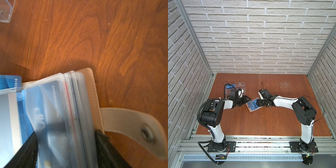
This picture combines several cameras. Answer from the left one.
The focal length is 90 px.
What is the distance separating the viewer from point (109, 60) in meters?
0.103

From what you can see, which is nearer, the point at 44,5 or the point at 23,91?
the point at 23,91

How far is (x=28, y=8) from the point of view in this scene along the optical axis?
0.117m

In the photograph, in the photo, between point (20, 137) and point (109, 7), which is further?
point (109, 7)

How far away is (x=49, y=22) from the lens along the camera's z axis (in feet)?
0.370

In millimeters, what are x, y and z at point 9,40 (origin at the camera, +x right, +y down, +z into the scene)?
(-109, -60, 120)

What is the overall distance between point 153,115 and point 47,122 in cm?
9.5

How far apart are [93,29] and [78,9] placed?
0.030 metres

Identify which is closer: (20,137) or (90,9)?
(20,137)

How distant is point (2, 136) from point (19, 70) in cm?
7.6

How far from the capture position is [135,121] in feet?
0.311

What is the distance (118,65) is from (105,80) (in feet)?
0.062

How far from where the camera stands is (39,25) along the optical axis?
11.5 cm

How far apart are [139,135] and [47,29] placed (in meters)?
0.143

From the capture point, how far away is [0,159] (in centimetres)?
7.9

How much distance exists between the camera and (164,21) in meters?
0.098

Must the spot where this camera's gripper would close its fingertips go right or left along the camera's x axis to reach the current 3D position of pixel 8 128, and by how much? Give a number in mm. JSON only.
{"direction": "left", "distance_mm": 58}

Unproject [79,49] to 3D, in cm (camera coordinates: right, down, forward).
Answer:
(-0.6, -3.7, 10.7)

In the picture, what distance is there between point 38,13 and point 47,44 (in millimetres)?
44

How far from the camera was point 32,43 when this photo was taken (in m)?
0.115

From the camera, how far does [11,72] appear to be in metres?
0.118

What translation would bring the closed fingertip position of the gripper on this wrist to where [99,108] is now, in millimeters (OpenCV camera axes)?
(31, -26, 5)

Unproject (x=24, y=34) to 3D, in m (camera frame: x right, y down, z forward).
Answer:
(-0.083, -0.065, 0.117)

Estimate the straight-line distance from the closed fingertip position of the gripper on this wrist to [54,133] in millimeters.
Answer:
19
